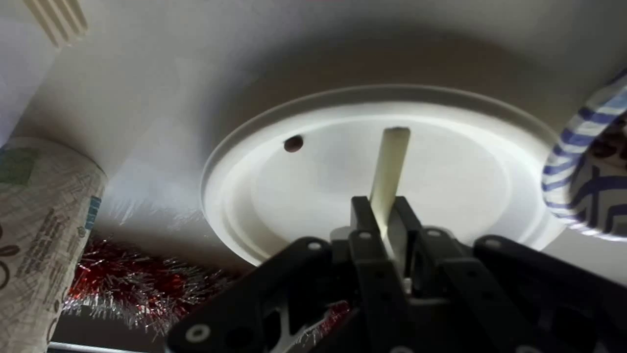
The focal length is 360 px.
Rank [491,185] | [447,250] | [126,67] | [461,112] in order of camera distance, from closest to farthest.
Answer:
[447,250] < [461,112] < [126,67] < [491,185]

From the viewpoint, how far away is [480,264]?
102mm

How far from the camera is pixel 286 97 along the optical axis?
0.174m

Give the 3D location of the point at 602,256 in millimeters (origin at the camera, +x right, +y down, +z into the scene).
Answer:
(220, 59, 276)

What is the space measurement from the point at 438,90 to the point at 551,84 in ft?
0.179

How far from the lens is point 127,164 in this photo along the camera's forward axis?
0.229 metres

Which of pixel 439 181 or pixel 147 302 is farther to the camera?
pixel 147 302

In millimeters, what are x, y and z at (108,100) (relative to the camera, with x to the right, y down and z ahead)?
(-108, -41, 187)

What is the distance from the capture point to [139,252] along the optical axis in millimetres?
334

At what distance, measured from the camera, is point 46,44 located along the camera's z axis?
16.2cm

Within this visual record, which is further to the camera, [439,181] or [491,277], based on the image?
[439,181]

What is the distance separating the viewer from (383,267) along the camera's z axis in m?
0.101

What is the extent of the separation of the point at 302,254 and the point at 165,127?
0.418 ft

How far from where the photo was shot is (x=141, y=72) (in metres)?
0.171

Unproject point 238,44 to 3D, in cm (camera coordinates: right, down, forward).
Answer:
(-3.3, -5.8, 15.5)

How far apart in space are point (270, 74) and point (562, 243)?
0.246 meters

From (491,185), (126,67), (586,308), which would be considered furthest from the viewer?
(491,185)

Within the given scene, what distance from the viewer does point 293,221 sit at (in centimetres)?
26.5

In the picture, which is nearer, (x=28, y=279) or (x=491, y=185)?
(x=28, y=279)

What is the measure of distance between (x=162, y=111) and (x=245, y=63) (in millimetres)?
58

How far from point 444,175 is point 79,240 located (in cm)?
21.8

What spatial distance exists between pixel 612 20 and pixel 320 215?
0.600 feet

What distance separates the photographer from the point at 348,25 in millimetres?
144
